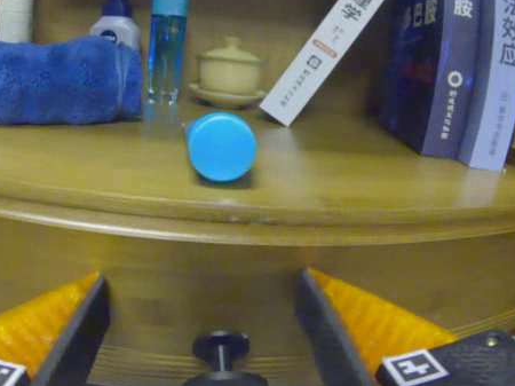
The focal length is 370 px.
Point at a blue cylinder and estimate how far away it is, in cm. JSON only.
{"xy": [221, 147], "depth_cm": 16.3}
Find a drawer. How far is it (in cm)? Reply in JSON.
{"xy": [196, 284], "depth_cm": 13.8}
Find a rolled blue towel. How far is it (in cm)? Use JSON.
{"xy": [26, 81], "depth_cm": 22.3}
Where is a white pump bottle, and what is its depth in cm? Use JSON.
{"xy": [16, 4], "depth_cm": 35.4}
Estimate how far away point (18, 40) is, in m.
0.37
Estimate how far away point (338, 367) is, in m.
0.08
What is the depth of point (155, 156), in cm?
20.1
